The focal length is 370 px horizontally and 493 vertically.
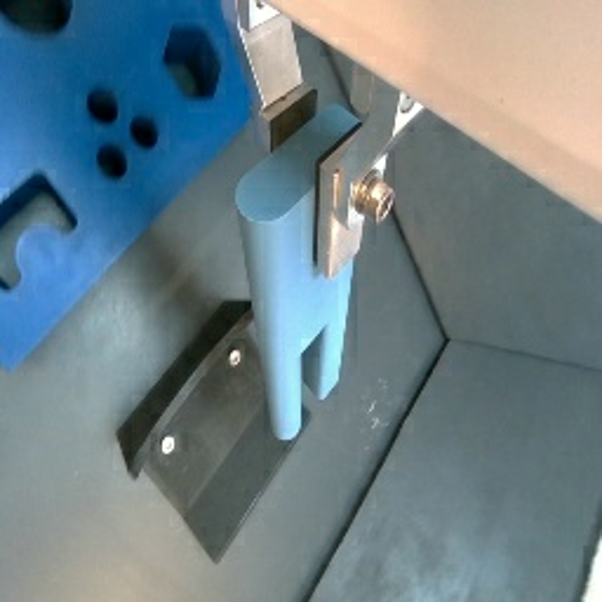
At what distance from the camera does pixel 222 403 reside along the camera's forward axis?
1.048 ft

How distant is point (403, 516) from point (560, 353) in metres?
0.257

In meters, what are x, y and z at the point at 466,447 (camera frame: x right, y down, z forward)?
(0.199, 0.127, 0.420)

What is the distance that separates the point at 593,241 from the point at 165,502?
0.479 meters

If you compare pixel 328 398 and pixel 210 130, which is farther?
pixel 328 398

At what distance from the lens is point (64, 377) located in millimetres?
264

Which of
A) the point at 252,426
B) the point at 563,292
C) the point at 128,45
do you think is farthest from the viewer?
the point at 563,292

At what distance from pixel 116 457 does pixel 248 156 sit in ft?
0.727

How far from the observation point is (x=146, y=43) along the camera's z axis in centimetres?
24.7

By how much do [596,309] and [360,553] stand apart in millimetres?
345

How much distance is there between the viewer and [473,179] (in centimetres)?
39.9

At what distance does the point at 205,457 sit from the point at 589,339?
45.7 cm

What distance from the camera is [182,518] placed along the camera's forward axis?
302mm

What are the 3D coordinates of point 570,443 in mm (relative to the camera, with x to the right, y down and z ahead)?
(320, 124, 420)

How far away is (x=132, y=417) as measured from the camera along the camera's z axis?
28.0 cm

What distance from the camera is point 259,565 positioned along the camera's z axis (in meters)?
0.346

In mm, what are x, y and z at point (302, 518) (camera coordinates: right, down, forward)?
(8, 166, 371)

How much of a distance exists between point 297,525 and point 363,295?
0.640 feet

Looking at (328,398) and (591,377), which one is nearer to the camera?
(328,398)

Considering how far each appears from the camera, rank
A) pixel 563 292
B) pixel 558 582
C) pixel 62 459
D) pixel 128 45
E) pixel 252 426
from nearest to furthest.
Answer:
pixel 128 45 → pixel 62 459 → pixel 252 426 → pixel 558 582 → pixel 563 292

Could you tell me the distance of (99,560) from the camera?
276 mm

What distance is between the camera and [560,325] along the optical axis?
0.441 meters

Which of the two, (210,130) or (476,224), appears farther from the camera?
(476,224)
